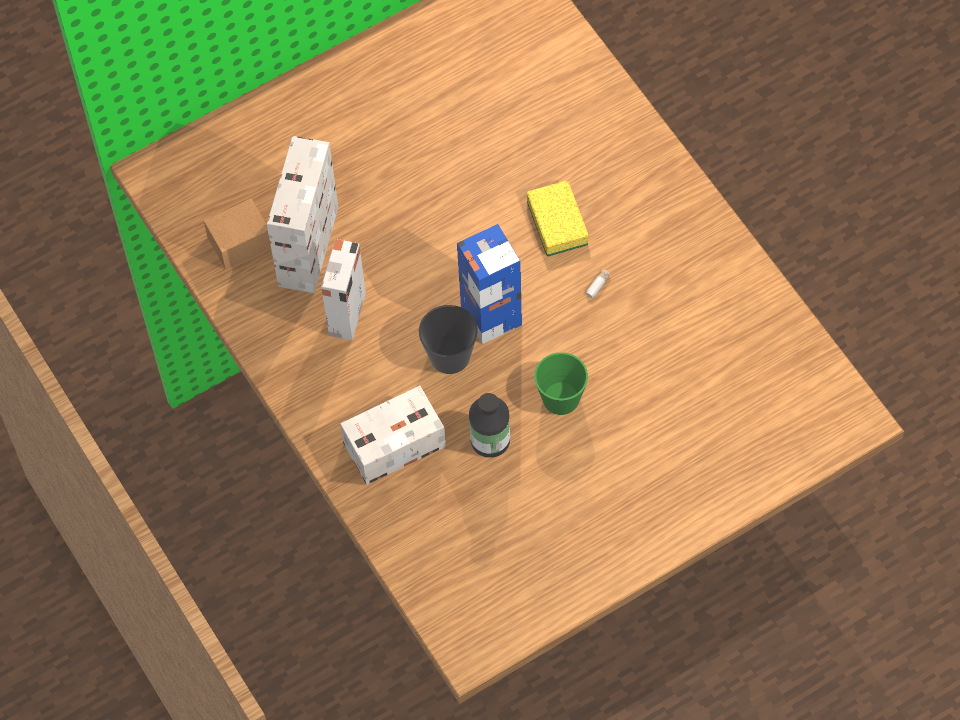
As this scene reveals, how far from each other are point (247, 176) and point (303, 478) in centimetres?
88.7

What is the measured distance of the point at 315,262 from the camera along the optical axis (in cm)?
423.8

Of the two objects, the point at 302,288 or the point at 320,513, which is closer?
the point at 302,288

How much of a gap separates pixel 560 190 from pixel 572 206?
3.4 cm

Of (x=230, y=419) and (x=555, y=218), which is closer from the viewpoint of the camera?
(x=555, y=218)

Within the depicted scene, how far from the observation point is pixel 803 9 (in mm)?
5536

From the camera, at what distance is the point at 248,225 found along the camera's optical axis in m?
4.272

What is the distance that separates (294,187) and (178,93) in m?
0.322

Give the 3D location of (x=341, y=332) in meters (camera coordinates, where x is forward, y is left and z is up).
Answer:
(4.224, 0.211, 0.042)

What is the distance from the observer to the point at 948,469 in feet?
16.661

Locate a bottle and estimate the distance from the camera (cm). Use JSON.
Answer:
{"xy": [489, 426], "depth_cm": 406.1}

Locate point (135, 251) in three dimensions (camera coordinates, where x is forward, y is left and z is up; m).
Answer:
(4.644, 0.576, 0.182)

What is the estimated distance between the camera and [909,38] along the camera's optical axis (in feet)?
18.042

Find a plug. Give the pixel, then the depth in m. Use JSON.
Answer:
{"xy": [597, 283], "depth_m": 4.258}

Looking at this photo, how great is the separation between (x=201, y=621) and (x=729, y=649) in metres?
1.543

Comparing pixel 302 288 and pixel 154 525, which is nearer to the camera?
pixel 302 288

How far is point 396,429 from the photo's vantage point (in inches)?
161.16

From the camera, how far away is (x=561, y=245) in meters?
4.278

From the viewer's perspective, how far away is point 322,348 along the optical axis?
423.5 centimetres
